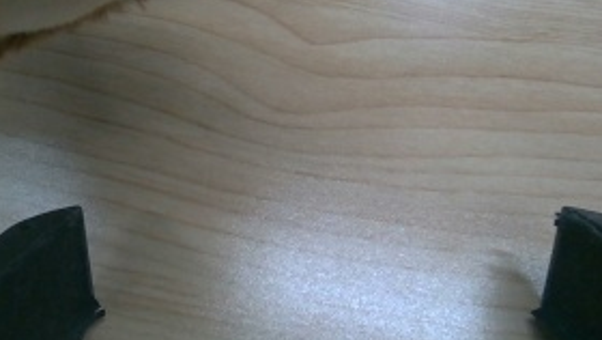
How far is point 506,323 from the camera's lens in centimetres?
9.4

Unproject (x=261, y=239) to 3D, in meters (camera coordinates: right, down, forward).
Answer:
(-0.009, 0.015, 0.101)

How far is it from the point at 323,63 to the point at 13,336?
9.4cm

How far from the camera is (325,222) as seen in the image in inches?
4.06

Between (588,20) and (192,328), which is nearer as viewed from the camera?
(192,328)

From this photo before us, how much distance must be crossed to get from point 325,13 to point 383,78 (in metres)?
0.027

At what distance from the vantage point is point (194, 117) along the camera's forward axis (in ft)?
0.379

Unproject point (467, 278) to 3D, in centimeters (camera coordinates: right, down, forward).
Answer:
(3.4, 2.3, 9.8)

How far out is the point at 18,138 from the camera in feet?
0.361

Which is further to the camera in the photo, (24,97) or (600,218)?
(24,97)

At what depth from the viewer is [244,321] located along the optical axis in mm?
91

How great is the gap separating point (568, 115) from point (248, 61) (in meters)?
0.081

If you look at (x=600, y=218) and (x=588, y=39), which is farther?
(x=588, y=39)

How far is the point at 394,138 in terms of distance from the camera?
114mm

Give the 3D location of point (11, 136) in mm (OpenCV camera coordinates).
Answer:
(-71, -8, 110)

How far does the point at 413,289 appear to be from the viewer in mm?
97

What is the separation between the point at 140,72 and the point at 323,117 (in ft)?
0.164

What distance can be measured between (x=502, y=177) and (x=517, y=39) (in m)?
0.045

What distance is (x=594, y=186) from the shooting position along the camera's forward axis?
10.9 centimetres

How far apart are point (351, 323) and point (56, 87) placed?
9.4 centimetres

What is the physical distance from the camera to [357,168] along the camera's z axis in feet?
0.359
